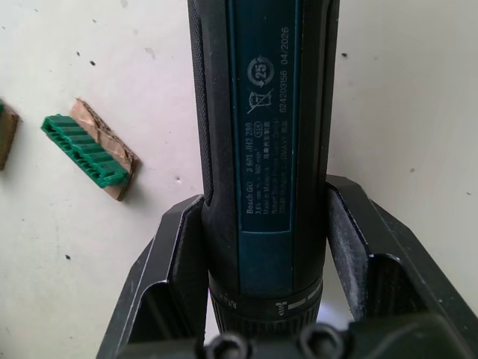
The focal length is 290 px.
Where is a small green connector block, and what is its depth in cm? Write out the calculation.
Position in the image: (63, 131)
Edges: (49, 116), (118, 184)
Apparent size = √((118 - 49)² + (184 - 116)²) = 97 px
True size ≈ 4.3 cm
Depth = focal length · true size / apparent size = 290 · 4.3 / 97 = 12.9 cm
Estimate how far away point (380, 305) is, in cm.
6.2
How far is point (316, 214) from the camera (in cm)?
7.6
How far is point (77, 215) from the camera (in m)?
0.148
